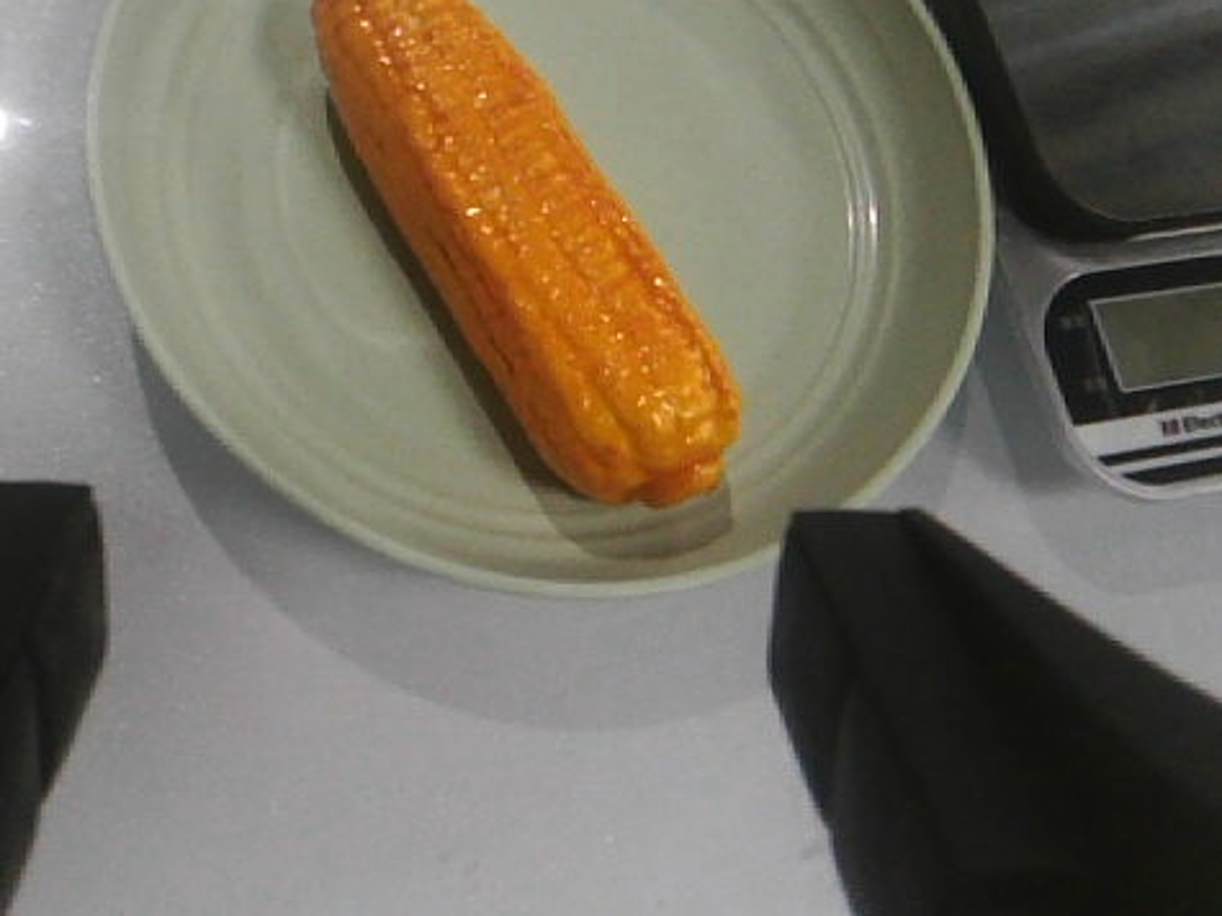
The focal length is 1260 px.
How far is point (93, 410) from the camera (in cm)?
26.0
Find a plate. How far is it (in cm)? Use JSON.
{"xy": [742, 55], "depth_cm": 31.3}
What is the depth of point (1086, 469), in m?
0.271
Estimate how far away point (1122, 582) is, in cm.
28.8
